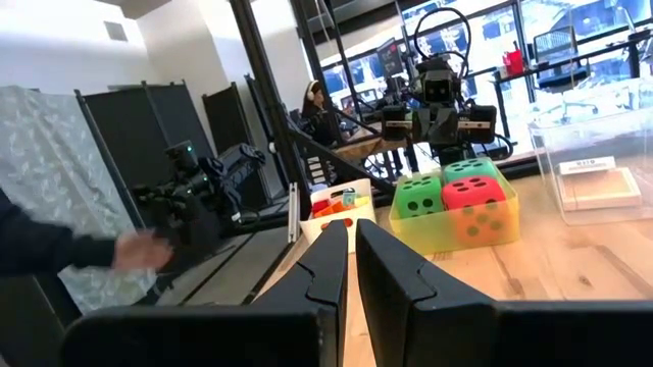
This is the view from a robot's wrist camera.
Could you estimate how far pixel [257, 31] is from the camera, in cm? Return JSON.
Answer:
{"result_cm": 73.3}
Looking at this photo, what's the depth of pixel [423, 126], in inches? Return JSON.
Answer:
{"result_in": 21.4}
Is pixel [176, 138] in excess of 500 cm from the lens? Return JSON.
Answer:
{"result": false}
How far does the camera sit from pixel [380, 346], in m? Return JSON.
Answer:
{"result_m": 0.080}
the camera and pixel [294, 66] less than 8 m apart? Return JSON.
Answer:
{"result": true}
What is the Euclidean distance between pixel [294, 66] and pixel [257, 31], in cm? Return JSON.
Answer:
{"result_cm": 346.8}
